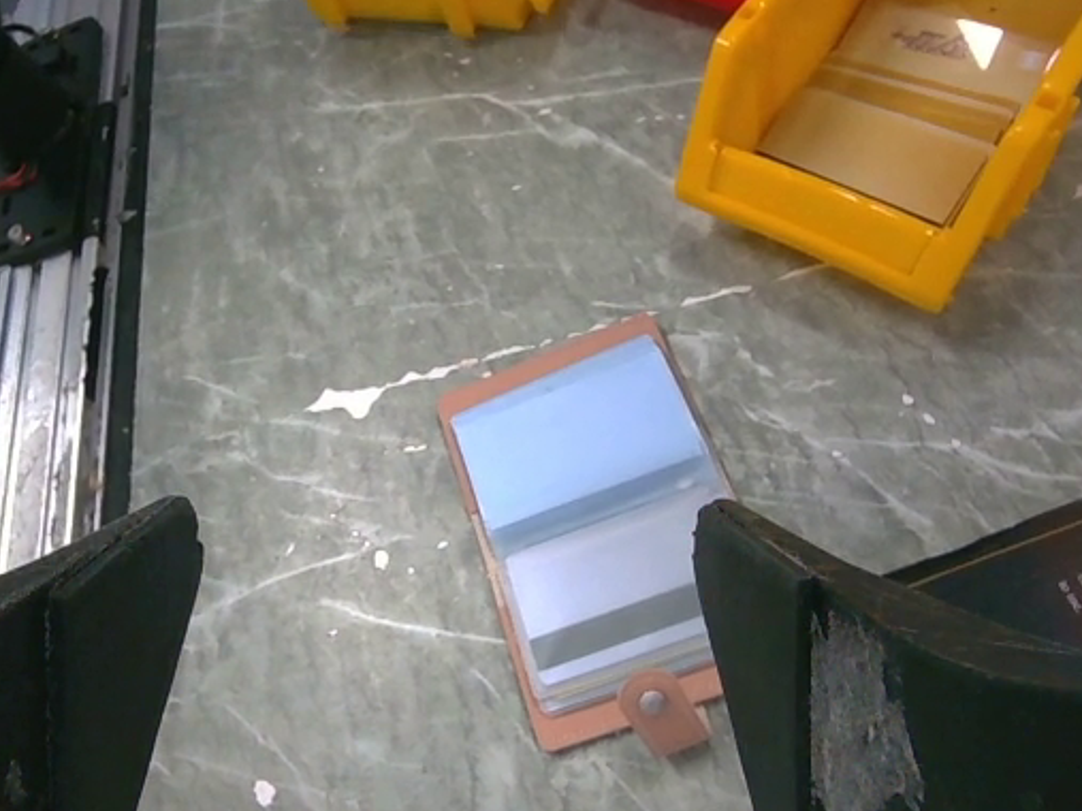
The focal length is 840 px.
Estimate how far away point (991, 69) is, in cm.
36.0
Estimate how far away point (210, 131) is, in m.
0.520
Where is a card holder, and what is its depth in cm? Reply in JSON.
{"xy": [581, 453], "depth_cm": 35.0}
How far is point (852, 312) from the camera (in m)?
0.350
